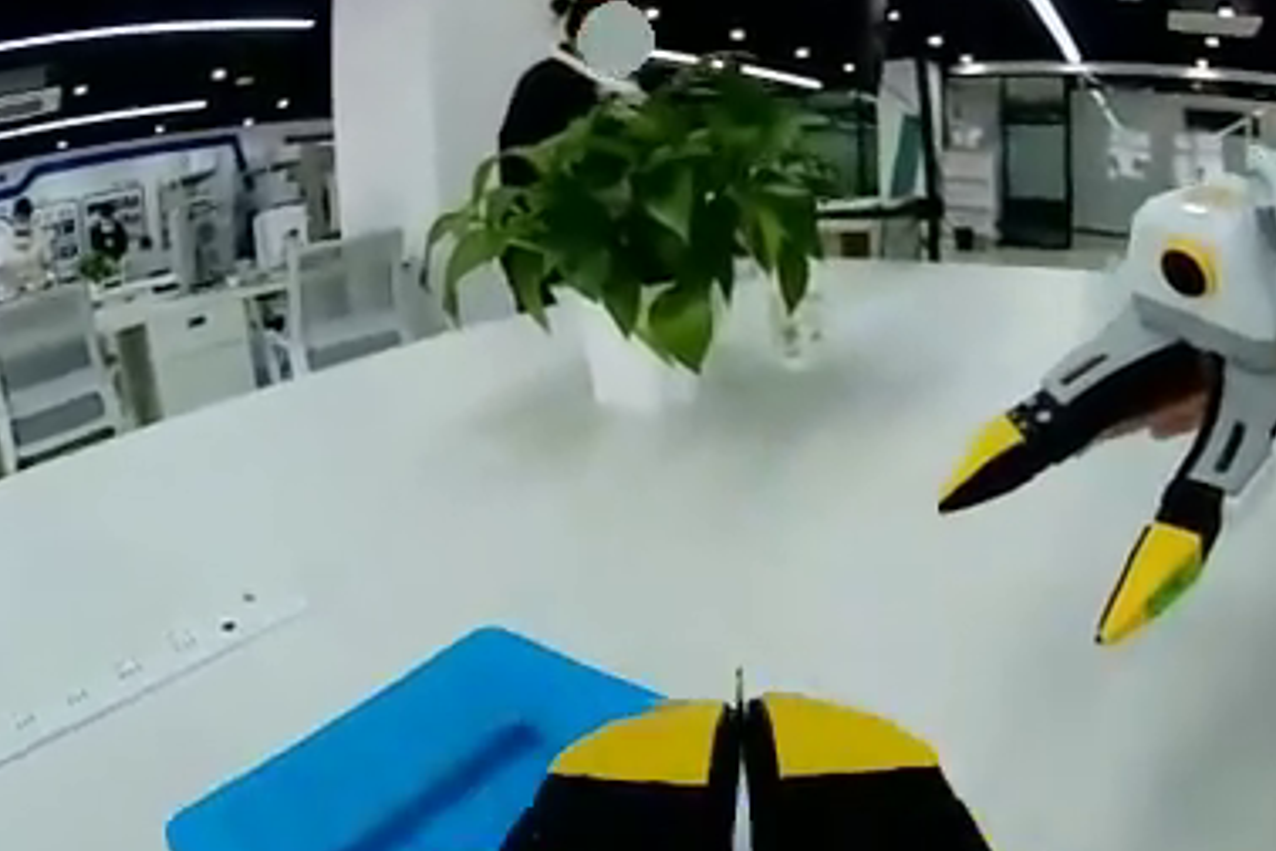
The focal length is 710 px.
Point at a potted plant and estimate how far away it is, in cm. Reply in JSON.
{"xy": [636, 214], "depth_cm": 58.1}
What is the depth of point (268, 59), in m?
4.482
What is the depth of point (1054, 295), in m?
1.258
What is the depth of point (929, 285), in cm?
139.9
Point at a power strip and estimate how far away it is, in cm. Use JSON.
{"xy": [224, 629], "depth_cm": 32.4}
